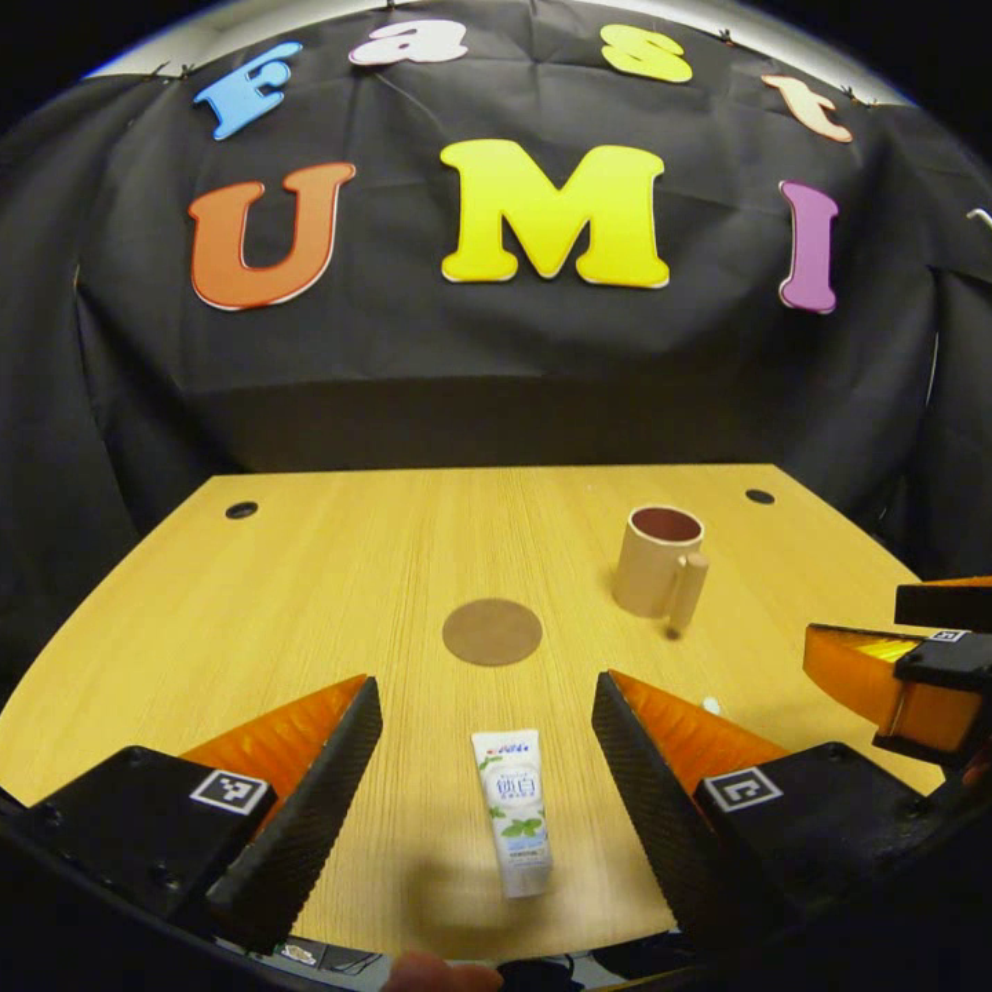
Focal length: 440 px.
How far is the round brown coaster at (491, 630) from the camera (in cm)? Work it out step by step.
Actual size ~ 8.8 cm
Opposite edges: (443, 627), (541, 637)
Size in the image = sqrt((541 - 443)**2 + (637 - 627)**2) = 99 px
Distance from the camera = focal length * actual size / size in the image = 440 * 8.8 / 99 = 39.1 cm
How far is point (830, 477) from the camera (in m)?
0.783
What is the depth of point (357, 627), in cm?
37.4
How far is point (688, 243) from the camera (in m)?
0.530
